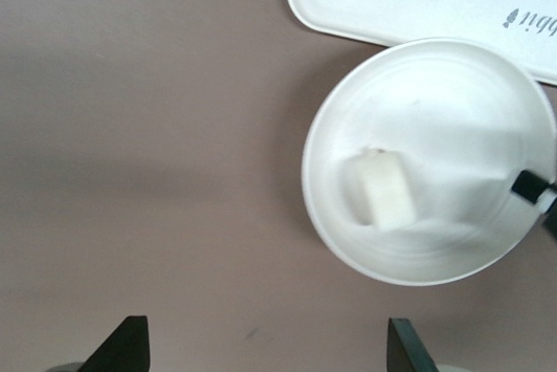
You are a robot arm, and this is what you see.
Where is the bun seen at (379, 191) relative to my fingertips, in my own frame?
Right: 3.5 inches, then up: 1.6 inches, then forward: 8.4 inches.
